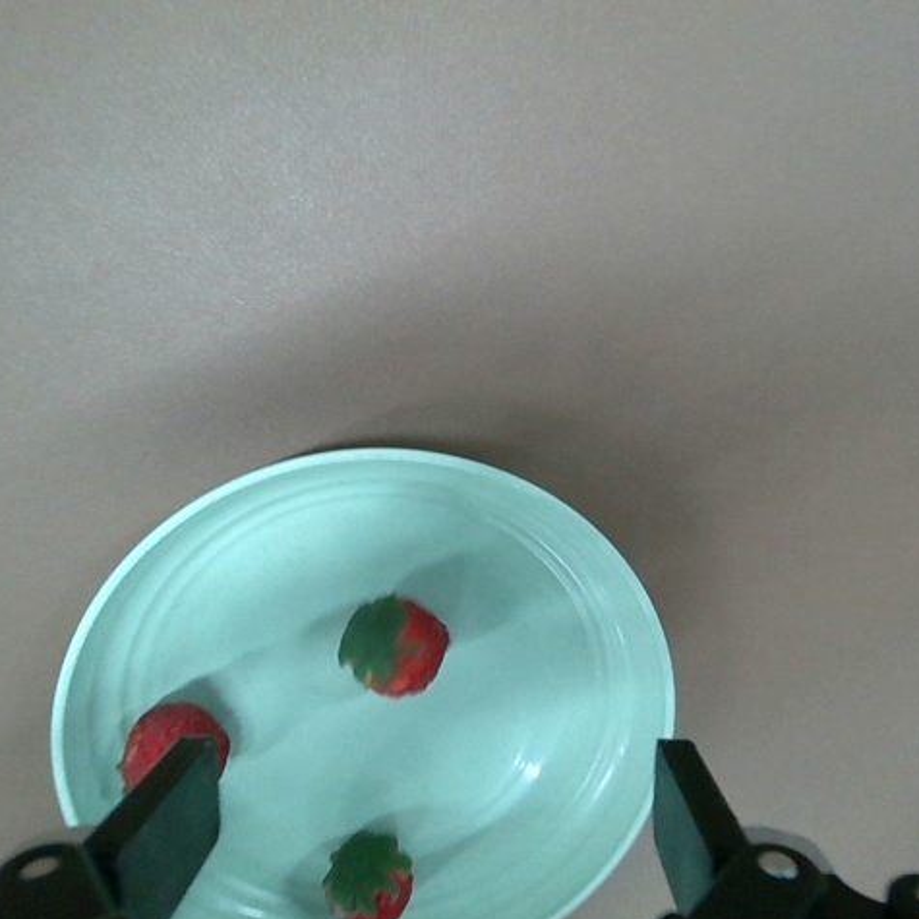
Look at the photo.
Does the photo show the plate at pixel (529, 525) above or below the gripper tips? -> above
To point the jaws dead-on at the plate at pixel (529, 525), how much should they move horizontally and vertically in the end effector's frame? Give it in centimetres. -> 2 centimeters right, 4 centimeters up
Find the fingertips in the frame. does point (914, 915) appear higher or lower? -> lower
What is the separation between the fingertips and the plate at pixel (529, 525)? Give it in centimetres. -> 9 centimeters
